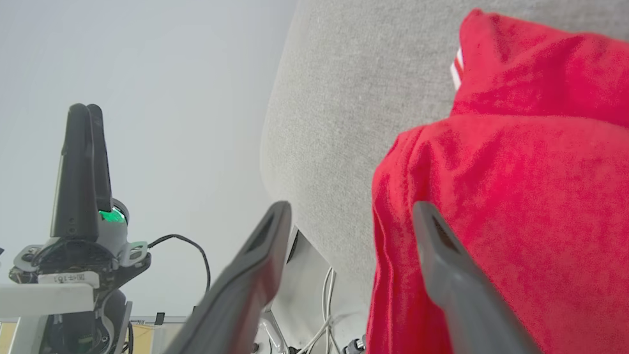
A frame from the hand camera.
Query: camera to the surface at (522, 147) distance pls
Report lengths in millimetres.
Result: It's 107 millimetres away.
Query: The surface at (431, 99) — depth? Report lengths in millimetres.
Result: Estimated at 172 millimetres.
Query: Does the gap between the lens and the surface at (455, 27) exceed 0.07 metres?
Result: Yep
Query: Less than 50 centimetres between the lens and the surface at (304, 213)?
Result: Yep
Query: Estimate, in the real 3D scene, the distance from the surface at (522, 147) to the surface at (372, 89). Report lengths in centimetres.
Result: Straight line: 13.4 centimetres.
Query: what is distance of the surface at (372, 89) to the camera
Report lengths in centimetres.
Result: Approximately 22.6 centimetres.
